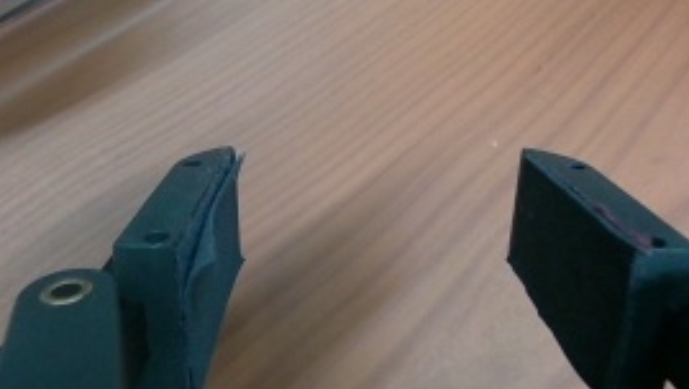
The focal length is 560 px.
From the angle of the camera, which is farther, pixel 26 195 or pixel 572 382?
pixel 572 382

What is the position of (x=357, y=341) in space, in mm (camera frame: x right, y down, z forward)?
(3, 33, 128)

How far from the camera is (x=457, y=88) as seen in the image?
0.492 feet

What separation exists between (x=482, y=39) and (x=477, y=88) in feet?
0.051

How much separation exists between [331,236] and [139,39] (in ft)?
0.219

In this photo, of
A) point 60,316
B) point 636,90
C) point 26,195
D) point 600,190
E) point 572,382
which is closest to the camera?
point 60,316

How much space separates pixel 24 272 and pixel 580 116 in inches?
5.72

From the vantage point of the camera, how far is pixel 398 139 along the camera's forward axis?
0.142 m

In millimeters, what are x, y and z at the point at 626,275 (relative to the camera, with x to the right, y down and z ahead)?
(36, 10, 72)

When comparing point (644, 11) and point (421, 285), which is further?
point (644, 11)

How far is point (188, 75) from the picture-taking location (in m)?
0.133

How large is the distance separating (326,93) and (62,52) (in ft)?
0.208

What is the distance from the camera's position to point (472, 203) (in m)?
0.143

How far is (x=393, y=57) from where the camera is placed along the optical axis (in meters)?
0.148

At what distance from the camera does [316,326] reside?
5.00 inches

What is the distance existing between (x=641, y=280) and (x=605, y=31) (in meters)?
0.120

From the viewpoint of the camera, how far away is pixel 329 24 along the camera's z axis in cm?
14.5

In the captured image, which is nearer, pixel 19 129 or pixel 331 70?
pixel 19 129

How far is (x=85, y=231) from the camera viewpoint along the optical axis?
0.119m

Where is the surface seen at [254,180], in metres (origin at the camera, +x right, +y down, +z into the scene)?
(-0.021, -0.003, 0.131)

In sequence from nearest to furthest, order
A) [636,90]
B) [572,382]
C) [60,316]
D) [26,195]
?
[60,316] < [26,195] < [572,382] < [636,90]

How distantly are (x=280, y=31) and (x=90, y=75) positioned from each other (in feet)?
0.156

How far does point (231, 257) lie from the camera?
93 millimetres
